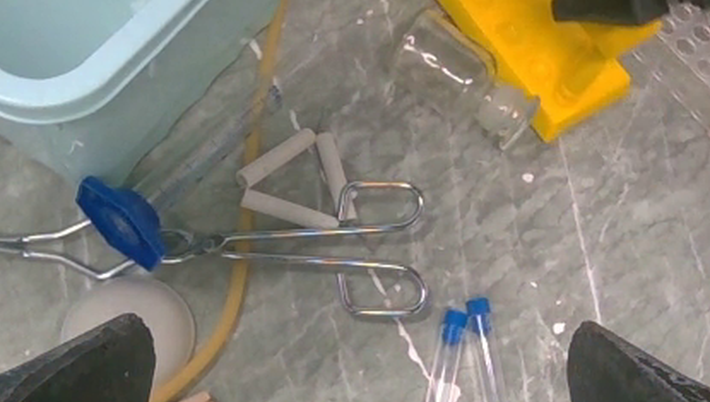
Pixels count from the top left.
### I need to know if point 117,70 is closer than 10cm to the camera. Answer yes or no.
No

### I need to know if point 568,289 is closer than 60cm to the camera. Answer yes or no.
Yes

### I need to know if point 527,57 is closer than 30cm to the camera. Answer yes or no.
No

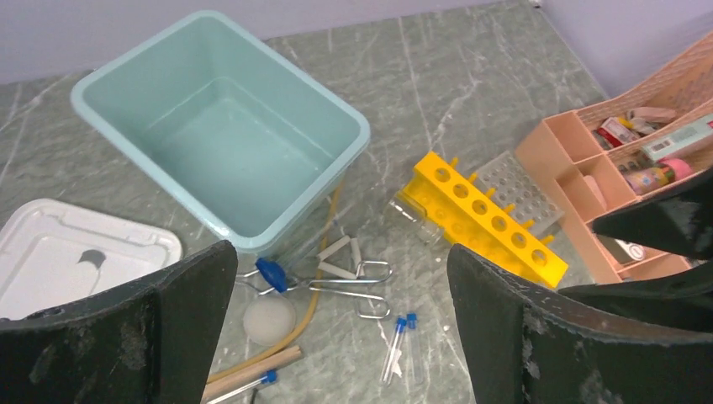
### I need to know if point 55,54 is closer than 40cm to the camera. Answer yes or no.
No

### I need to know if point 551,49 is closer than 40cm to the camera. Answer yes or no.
No

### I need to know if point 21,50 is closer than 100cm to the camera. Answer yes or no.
Yes

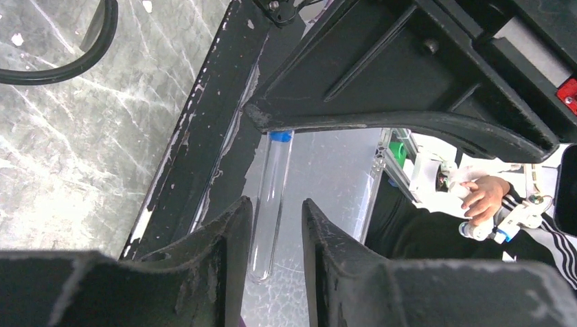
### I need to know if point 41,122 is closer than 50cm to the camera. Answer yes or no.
Yes

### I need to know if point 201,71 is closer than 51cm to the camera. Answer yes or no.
Yes

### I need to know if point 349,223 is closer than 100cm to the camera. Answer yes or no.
Yes

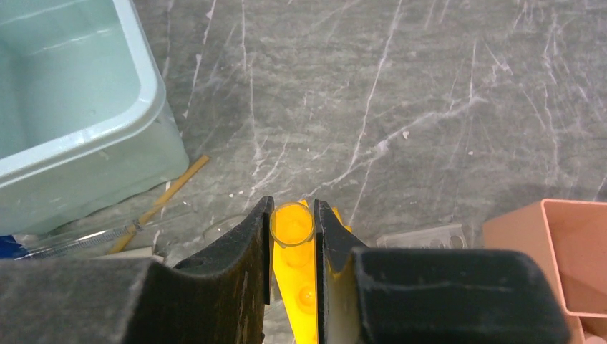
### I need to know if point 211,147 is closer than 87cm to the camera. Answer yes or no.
Yes

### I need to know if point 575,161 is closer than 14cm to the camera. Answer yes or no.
No

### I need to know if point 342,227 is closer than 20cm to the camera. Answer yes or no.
Yes

